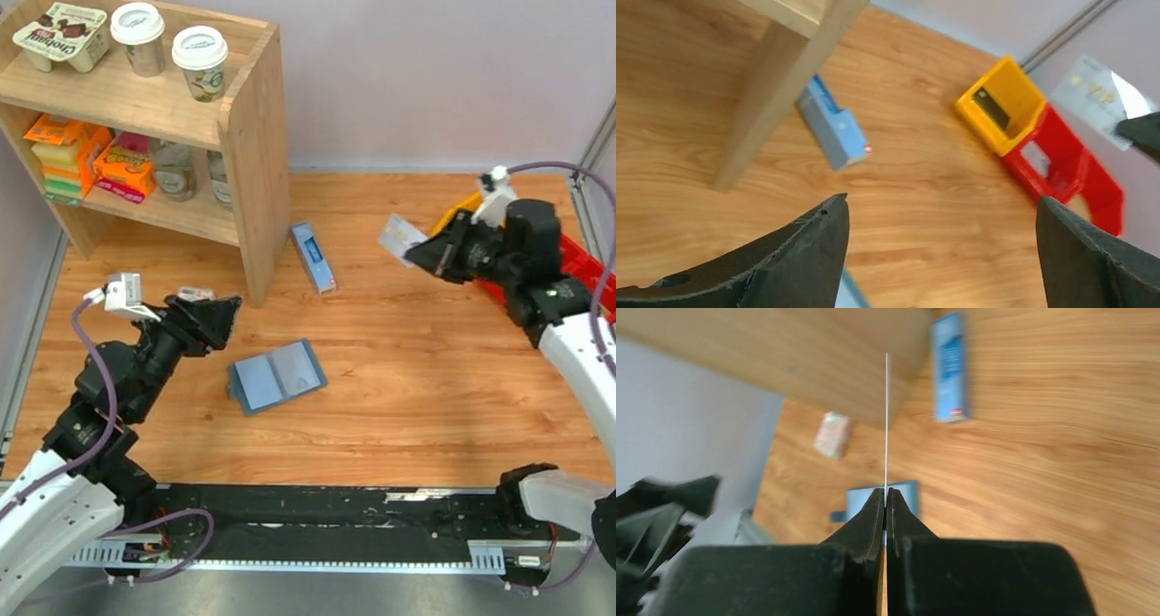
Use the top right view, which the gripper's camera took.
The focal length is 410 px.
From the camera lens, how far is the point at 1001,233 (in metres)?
0.59

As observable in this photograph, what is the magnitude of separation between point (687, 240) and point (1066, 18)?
2.840 feet

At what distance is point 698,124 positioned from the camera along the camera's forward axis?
41.4cm

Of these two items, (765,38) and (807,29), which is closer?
(807,29)

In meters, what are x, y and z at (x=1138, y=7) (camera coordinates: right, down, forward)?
(0.524, -0.309, 0.790)

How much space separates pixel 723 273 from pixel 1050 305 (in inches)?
3.77

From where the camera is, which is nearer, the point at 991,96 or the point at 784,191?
the point at 784,191

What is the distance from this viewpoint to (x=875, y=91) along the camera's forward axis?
23.36 inches

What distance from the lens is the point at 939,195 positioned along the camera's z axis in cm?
55.5

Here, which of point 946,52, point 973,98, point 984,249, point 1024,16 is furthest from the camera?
point 1024,16

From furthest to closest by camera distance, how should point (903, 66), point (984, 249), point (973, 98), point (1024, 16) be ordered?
point (1024, 16) → point (973, 98) → point (903, 66) → point (984, 249)

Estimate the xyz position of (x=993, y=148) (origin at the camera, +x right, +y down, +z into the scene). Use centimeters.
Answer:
(17.5, -1.0, 66.8)

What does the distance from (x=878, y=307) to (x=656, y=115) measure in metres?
0.27

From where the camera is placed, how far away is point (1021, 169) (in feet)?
2.14

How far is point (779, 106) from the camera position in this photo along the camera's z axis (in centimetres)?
29.9

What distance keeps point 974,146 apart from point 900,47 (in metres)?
0.21

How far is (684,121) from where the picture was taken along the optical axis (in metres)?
0.41

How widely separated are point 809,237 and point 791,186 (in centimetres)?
33.5

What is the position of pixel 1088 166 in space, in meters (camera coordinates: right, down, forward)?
(0.392, 0.024, 0.757)

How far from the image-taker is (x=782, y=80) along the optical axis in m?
0.28

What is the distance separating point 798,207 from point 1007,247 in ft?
1.03

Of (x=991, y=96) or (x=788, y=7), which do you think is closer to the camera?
(x=788, y=7)

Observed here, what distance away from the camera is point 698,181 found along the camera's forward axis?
38.5cm
